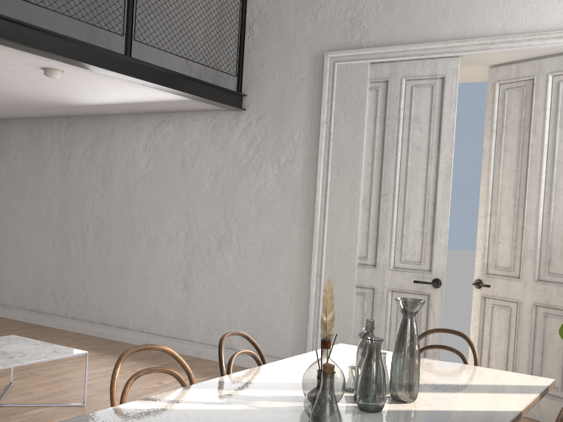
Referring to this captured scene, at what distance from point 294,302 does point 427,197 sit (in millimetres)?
1557

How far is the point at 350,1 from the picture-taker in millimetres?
5910

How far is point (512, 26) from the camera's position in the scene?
203 inches

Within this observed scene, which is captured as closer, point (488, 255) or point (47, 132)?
point (488, 255)

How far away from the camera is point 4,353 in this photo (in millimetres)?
4562

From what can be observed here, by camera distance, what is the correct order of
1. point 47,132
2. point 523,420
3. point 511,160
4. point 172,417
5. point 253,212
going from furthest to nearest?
point 47,132 > point 253,212 > point 511,160 > point 523,420 > point 172,417

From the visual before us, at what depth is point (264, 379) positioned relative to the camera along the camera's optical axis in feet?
8.83

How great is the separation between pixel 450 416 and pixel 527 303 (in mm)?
3178

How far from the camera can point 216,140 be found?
6.64 m

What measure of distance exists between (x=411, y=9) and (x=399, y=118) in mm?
901

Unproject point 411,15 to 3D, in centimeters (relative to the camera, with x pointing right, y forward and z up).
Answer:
(108, 560, 162)

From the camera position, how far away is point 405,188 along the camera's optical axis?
561cm

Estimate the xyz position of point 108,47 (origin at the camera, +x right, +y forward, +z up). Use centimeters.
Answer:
(-191, 749, 180)

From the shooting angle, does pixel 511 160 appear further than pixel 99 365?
No

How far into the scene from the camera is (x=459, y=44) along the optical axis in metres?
5.35

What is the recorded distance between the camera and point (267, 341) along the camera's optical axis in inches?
245

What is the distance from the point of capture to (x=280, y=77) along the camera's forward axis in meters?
6.27

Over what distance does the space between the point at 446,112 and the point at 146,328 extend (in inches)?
149

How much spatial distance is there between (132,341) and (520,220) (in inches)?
163

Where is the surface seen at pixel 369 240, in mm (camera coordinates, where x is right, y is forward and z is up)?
(760, 5746, -251)

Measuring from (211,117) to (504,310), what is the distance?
331 centimetres

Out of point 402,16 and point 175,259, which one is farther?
point 175,259

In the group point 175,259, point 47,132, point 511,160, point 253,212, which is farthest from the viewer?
point 47,132
